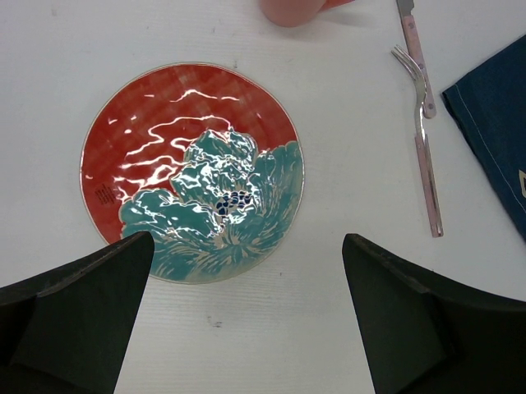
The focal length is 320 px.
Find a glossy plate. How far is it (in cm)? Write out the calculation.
Pixel: (193, 168)
Edges: (105, 106), (282, 237)
Size in the image = sqrt((282 - 105)^2 + (237 - 106)^2) = 220 px
Physical size: about 21.1 cm
Distance from the camera = focal length * physical size / size in the image = 320 * 21.1 / 220 = 30.7 cm
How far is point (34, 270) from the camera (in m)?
0.322
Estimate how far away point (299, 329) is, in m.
0.345
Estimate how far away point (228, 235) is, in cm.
32.6
